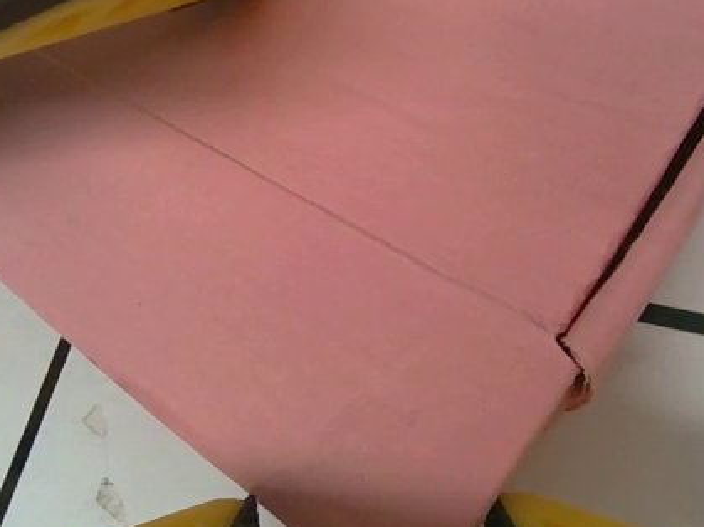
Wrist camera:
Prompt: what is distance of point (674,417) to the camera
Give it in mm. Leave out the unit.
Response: 113

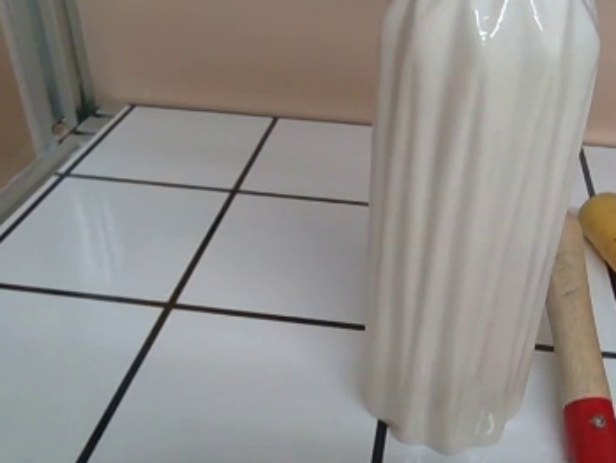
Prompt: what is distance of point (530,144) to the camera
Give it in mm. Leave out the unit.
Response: 172

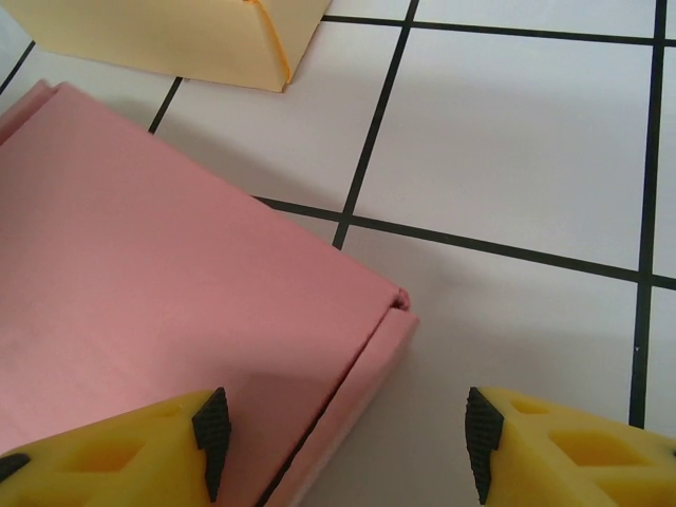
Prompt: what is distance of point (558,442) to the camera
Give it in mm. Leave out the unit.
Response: 69

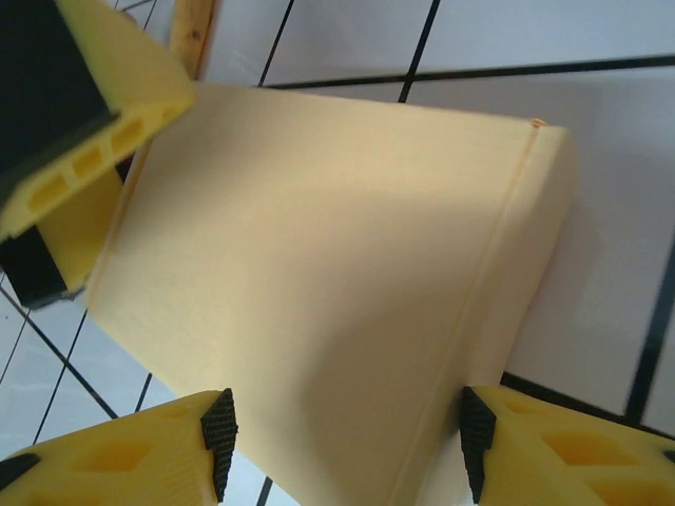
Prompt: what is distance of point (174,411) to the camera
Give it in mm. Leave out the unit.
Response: 78

